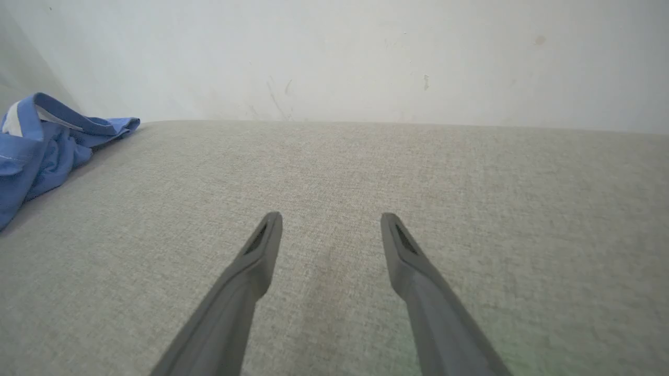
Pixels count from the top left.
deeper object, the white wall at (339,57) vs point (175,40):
point (175,40)
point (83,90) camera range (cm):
69
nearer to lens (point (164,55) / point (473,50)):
point (473,50)
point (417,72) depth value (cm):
36
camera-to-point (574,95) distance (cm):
31
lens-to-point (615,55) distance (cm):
27
